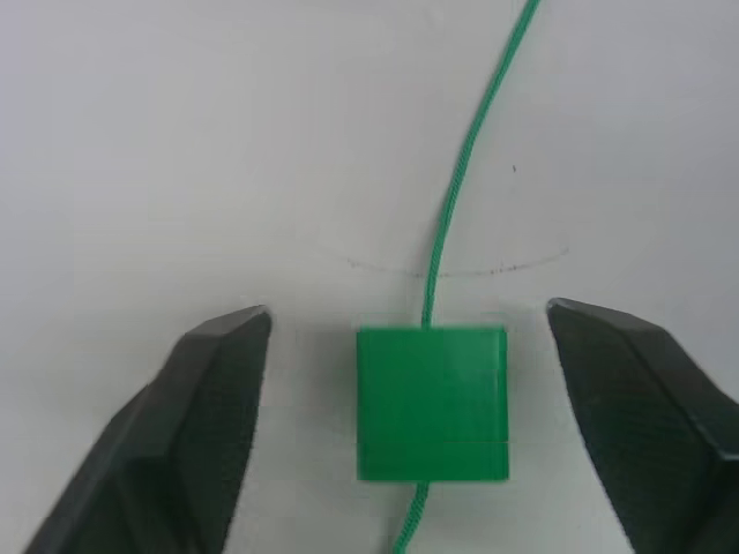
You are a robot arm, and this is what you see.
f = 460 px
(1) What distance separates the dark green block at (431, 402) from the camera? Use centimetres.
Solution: 8.2 centimetres
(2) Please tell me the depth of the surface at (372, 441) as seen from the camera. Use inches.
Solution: 3.2 inches
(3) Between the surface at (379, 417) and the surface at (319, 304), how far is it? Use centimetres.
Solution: 3.5 centimetres
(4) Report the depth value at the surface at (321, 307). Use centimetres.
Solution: 10.8 centimetres
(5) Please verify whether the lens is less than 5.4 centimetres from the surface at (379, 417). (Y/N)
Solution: N
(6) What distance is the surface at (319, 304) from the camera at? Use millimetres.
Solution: 108 millimetres
